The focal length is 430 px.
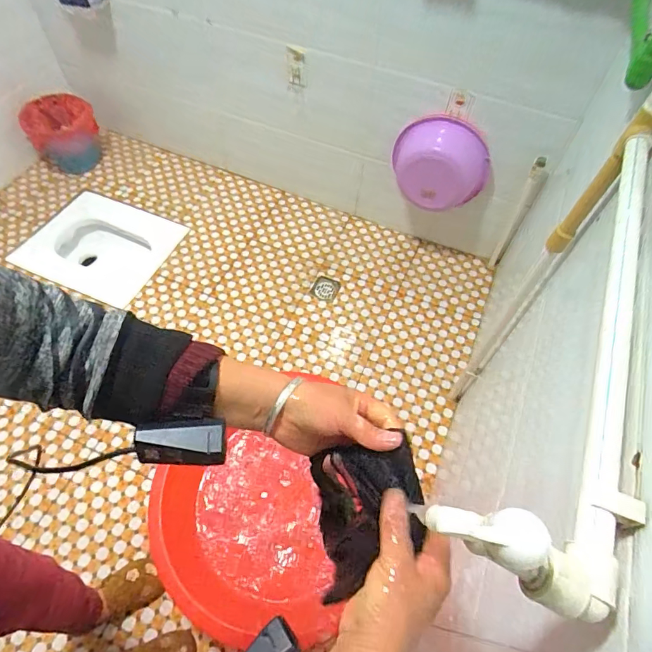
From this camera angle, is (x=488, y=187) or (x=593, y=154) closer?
(x=593, y=154)

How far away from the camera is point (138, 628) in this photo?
977mm

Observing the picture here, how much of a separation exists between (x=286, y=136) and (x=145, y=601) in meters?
1.482

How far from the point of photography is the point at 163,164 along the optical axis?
180.5 centimetres

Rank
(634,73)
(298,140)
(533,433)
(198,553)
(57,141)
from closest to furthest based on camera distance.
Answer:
(634,73), (198,553), (533,433), (298,140), (57,141)

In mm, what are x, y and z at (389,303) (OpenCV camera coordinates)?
(225, -79, 1505)

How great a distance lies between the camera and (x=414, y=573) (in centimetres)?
32.4

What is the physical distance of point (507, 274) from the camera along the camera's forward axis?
1540 mm

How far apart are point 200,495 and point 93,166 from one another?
145.6 cm

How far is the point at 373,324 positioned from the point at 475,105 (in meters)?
0.710

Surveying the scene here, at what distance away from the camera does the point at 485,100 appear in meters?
1.165

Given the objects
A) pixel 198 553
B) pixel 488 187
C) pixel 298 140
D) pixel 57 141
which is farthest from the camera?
pixel 57 141

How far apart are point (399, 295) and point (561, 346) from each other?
53.4 centimetres

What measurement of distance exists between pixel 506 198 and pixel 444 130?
30.8 cm

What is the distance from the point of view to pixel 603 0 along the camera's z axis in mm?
921

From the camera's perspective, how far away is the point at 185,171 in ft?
5.883

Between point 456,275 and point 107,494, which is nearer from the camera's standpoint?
point 107,494

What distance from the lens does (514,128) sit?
119.3 centimetres

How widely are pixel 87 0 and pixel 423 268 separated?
4.718ft

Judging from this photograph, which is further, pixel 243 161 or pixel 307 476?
pixel 243 161

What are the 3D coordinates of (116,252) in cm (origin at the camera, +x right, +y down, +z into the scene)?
(-83.7, -29.2, 170.4)

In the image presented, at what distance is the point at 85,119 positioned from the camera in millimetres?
1729

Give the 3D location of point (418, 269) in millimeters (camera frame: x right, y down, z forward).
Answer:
(341, -210, 1580)
